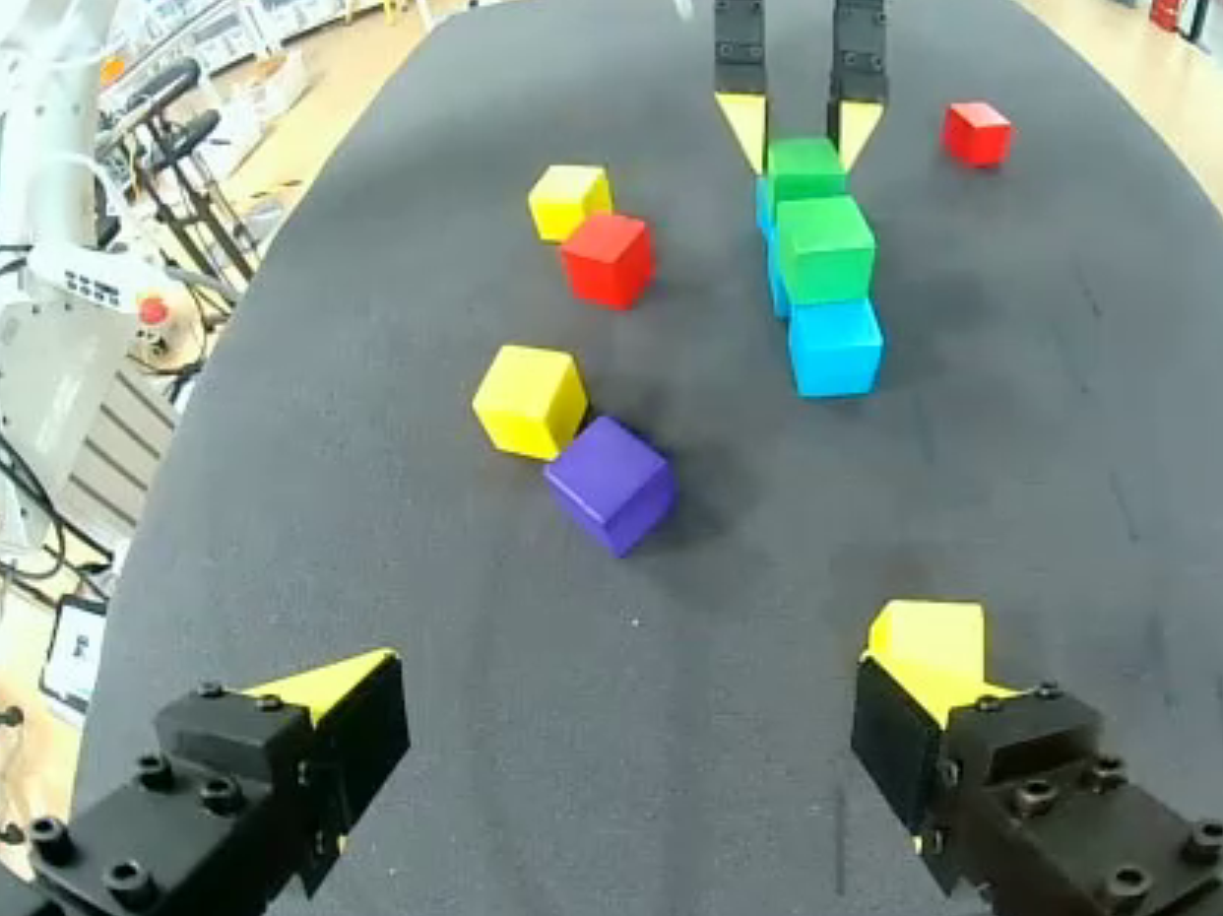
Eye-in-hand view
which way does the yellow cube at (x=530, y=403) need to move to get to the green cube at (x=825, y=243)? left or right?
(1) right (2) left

(1)

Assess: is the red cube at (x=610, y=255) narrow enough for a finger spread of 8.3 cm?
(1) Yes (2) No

(1)

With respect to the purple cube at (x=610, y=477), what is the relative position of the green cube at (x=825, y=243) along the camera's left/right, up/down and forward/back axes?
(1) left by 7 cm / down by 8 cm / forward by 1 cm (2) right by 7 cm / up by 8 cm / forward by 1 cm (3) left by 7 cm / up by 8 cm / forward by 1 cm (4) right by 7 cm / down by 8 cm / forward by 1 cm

(2)

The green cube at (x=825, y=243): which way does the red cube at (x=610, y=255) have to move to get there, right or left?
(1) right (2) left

(1)

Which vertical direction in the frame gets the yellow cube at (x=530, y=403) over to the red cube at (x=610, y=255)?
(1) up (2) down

(1)

